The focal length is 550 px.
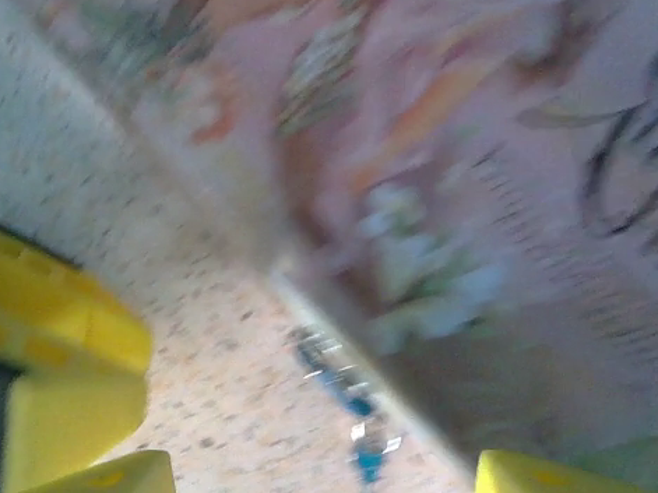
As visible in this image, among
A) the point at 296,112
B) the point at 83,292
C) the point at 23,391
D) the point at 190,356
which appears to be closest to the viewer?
the point at 23,391

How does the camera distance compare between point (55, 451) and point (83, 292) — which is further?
point (83, 292)

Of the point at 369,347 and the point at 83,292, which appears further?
the point at 83,292

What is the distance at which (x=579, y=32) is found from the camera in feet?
0.435

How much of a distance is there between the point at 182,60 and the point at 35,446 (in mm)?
88

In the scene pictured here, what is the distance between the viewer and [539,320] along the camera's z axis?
0.127 meters

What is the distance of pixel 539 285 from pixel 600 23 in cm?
6.4

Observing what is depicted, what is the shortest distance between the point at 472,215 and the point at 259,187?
0.049 meters

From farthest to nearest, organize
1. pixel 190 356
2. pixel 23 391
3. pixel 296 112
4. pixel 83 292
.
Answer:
pixel 190 356
pixel 83 292
pixel 296 112
pixel 23 391

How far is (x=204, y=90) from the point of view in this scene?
0.123 metres

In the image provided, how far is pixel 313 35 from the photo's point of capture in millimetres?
128

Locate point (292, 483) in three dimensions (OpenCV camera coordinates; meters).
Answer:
(-0.013, 0.087, 0.196)

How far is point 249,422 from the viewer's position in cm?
19.7

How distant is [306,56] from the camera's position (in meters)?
0.127

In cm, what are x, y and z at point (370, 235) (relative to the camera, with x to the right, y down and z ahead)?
(0.9, -0.2, 12.4)

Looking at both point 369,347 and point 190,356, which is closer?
point 369,347

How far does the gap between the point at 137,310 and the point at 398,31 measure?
5.21 inches

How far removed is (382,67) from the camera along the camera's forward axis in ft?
0.421

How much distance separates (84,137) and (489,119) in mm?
148

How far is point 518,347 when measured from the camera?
4.95 inches

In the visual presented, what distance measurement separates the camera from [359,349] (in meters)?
0.122

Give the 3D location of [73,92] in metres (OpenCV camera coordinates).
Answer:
(-0.095, -0.057, 0.204)

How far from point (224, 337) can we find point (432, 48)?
0.123 m
